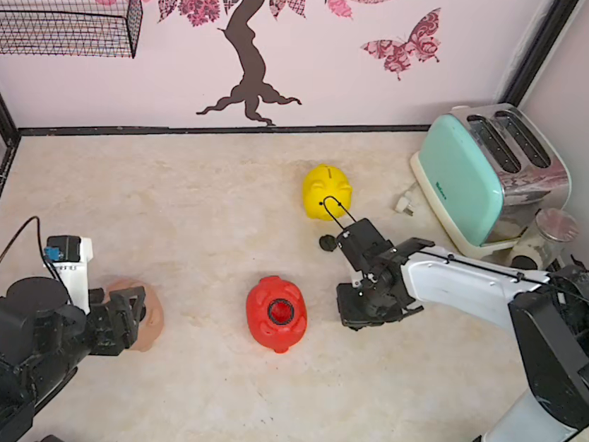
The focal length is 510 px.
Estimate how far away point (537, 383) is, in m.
0.501
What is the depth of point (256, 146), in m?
1.225
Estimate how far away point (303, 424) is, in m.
0.819
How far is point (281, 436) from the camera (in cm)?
80.8
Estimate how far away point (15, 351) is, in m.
0.467
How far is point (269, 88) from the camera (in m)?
1.204
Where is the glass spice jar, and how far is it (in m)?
(543, 240), 0.884 m
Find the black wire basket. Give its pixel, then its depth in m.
(8, 2), 0.965 m
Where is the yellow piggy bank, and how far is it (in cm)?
(327, 191), 101.7 cm
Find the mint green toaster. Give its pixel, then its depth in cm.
(488, 175), 91.6 cm
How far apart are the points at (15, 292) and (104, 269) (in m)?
0.514
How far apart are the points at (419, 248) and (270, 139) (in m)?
0.604
